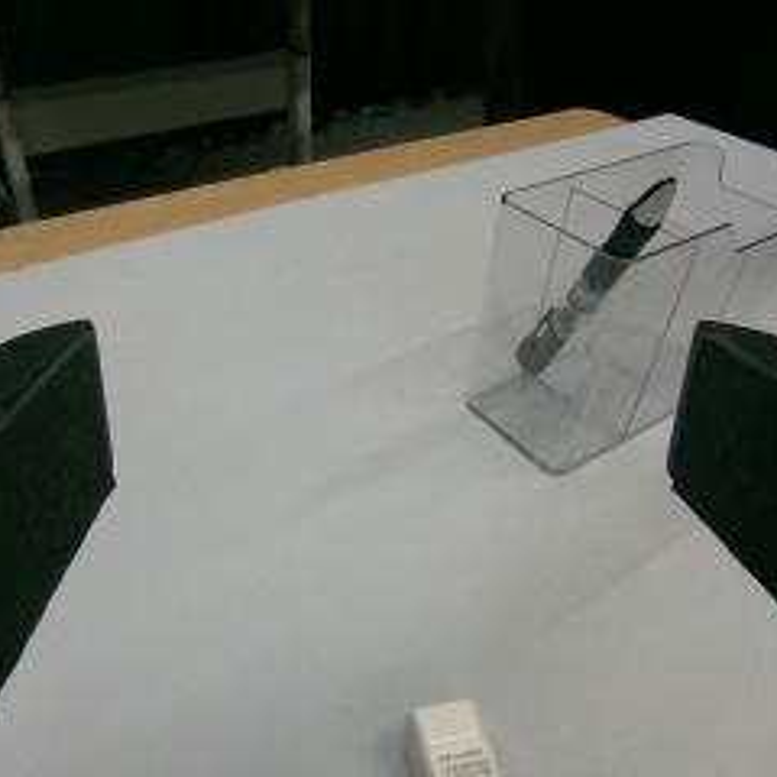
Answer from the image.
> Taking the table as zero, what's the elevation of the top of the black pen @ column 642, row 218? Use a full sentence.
The top of the black pen @ column 642, row 218 is 13.1 centimeters above the table.
